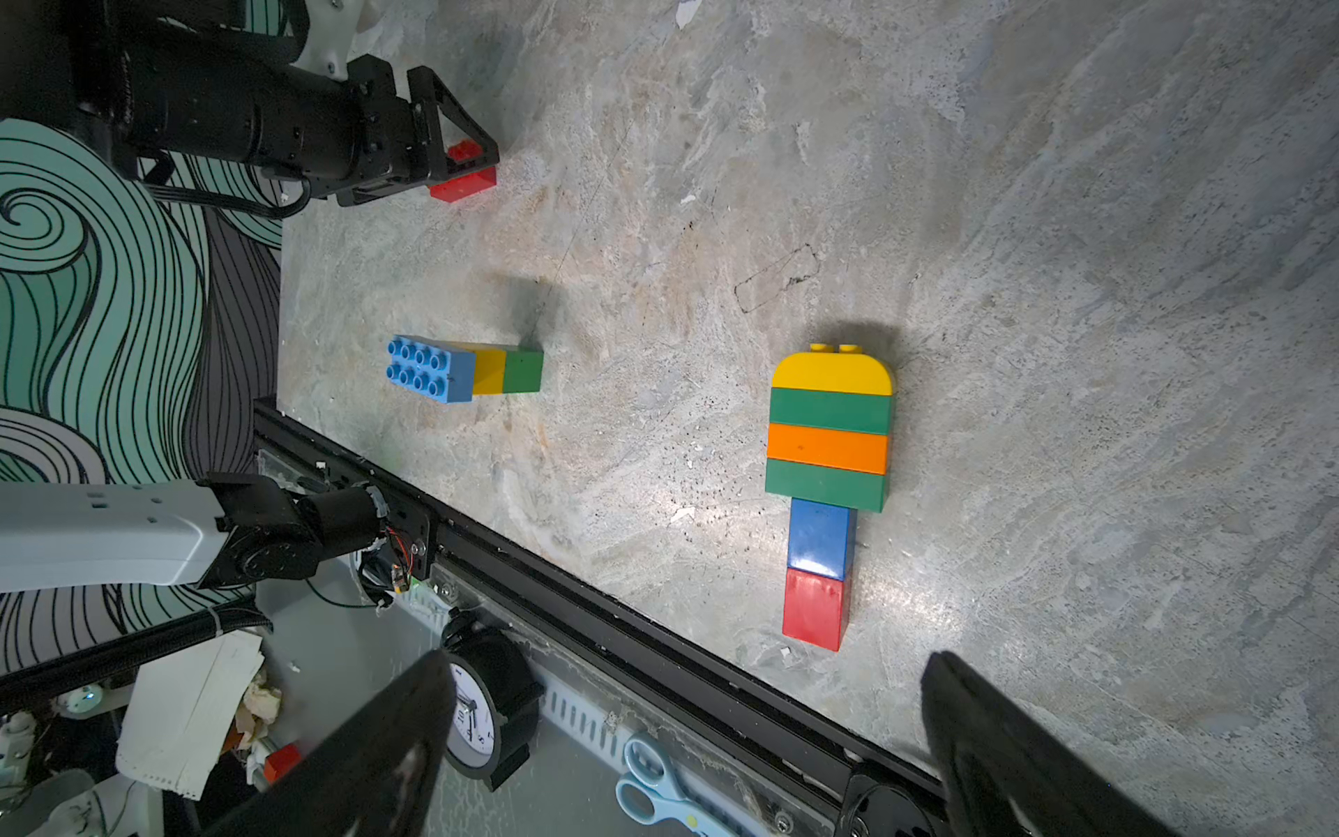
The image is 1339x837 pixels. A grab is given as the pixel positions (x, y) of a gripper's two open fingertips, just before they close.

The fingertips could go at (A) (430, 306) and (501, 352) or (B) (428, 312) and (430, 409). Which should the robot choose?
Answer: B

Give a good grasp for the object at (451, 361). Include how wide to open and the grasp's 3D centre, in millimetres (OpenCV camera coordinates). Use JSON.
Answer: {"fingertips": [[449, 405], [457, 327]], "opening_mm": 54, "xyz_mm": [-166, -32, 342]}

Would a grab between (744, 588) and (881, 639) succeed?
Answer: No

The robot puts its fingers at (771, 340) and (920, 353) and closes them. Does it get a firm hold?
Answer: No

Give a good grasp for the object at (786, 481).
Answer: [[759, 478], [909, 504]]

